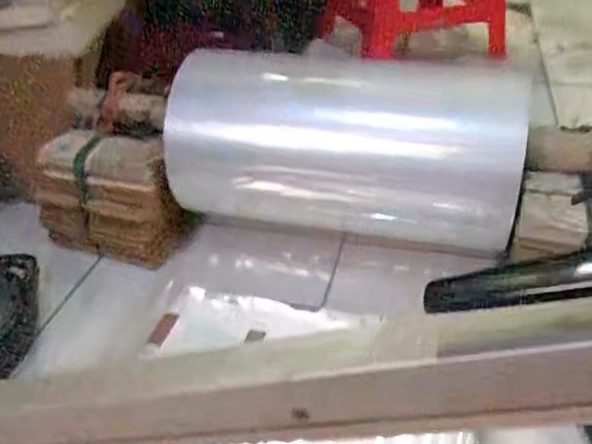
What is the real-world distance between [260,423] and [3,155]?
0.617m

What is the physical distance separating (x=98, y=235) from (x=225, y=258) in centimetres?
15.8

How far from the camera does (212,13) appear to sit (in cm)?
78.1

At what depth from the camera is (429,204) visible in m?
0.639

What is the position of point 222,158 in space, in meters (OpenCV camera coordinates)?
(-0.085, -0.073, 0.694)

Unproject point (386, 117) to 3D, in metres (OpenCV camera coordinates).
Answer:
(0.096, -0.111, 0.635)

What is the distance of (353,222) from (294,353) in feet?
1.334

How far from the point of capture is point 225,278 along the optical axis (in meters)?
0.775

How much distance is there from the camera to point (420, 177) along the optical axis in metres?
0.631

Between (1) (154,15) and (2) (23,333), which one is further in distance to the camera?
(1) (154,15)

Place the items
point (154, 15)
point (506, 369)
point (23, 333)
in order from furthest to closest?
1. point (154, 15)
2. point (23, 333)
3. point (506, 369)

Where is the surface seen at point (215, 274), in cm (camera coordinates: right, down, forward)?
(-10.4, 6.7, 77.3)

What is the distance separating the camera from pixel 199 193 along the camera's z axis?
2.303 feet

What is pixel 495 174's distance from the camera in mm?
627

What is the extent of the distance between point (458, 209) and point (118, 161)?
0.385 m

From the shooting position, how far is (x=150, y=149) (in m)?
0.687

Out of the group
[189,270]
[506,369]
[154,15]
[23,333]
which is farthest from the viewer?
[154,15]

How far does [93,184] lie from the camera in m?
0.710

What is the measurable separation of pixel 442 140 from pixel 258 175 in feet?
0.675

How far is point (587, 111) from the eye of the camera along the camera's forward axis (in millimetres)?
1262

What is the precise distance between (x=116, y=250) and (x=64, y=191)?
9.4 centimetres

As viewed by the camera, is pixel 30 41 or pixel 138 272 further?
pixel 30 41

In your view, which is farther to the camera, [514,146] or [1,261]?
[1,261]
